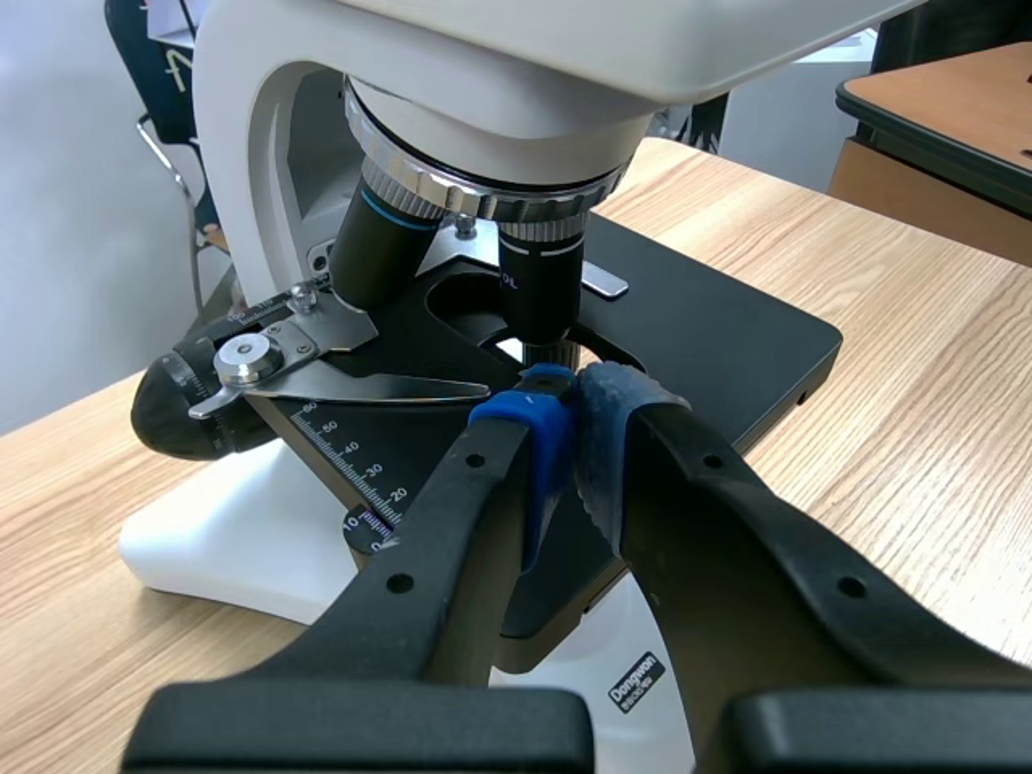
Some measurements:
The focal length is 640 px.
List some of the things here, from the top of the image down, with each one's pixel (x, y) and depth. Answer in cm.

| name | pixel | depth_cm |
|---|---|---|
| black office chair | [160, 73] | 99.0 |
| white microscope | [352, 150] | 21.7 |
| brown desk | [948, 150] | 77.0 |
| brown desk | [916, 449] | 39.4 |

